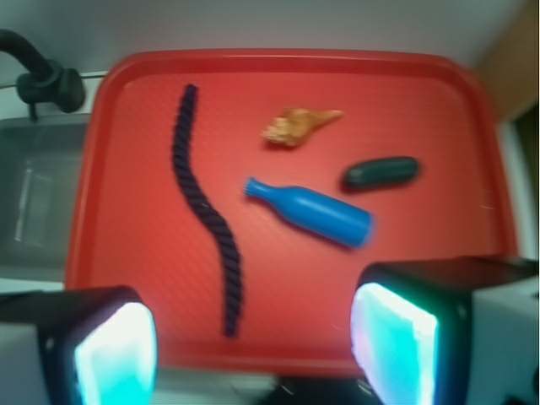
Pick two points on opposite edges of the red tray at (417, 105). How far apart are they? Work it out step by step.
Actual span ≈ 30.1 cm
Edges: (288, 374), (296, 51)
Apparent span = √((296 − 288)² + (374 − 51)²) = 323 px
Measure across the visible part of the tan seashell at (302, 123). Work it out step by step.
Actual span ≈ 2.7 cm
Edges: (292, 108), (309, 133)
Apparent span = √((309 − 292)² + (133 − 108)²) = 30 px
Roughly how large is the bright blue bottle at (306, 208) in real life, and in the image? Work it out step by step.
Actual span ≈ 11.0 cm
Edges: (246, 185), (369, 233)
Apparent span = √((369 − 246)² + (233 − 185)²) = 132 px
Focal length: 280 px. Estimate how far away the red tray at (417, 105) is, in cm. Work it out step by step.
Depth = focal length × actual span / apparent span = 280 × 30.1 / 323 = 26.1 cm
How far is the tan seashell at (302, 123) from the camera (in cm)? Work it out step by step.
Depth = focal length × actual span / apparent span = 280 × 2.7 / 30 = 25.2 cm
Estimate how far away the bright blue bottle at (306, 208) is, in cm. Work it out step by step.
Depth = focal length × actual span / apparent span = 280 × 11.0 / 132 = 23.3 cm
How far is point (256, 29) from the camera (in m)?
0.268
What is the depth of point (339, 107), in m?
0.277
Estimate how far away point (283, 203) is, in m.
0.234
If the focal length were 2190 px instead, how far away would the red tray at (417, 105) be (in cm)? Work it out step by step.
Depth = focal length × actual span / apparent span = 2190 × 30.1 / 323 = 204.1 cm
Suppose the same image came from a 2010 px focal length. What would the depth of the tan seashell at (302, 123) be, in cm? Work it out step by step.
Depth = focal length × actual span / apparent span = 2010 × 2.7 / 30 = 180.9 cm
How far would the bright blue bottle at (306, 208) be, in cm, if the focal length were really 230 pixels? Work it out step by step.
Depth = focal length × actual span / apparent span = 230 × 11.0 / 132 = 19.2 cm
